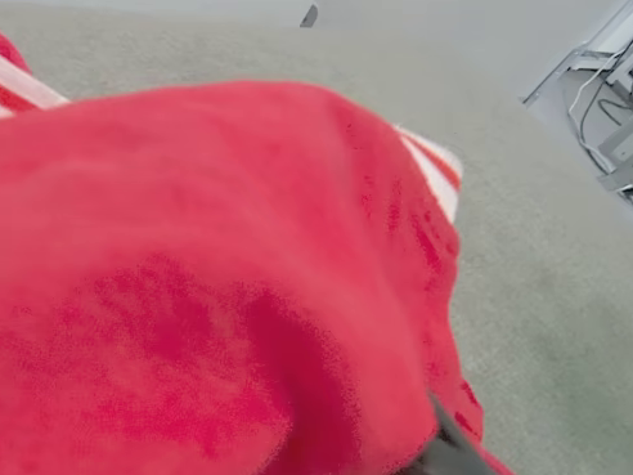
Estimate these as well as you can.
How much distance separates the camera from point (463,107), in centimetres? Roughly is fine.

Approx. 50 cm.

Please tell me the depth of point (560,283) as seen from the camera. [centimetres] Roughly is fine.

Approx. 40 cm.

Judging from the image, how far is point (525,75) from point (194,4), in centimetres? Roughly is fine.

Approx. 64 cm.

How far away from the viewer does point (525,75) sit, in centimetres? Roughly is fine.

Approx. 101 cm.

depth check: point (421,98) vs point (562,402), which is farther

Point (421,98).

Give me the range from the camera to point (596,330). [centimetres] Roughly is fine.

Approx. 38 cm.

